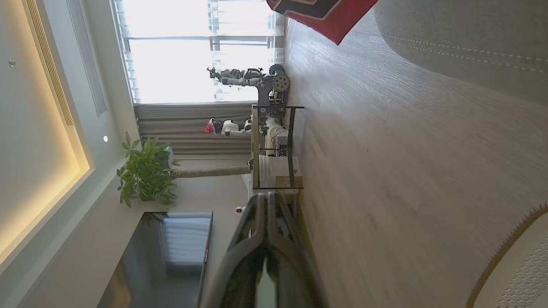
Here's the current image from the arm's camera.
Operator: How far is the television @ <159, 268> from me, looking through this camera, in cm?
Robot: 254.2
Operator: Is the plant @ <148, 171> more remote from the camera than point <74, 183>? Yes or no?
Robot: yes
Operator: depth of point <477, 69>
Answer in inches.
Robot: 8.9
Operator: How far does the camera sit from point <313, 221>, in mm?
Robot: 2030
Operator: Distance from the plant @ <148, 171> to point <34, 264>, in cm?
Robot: 156.6
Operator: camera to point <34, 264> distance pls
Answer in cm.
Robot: 237.7
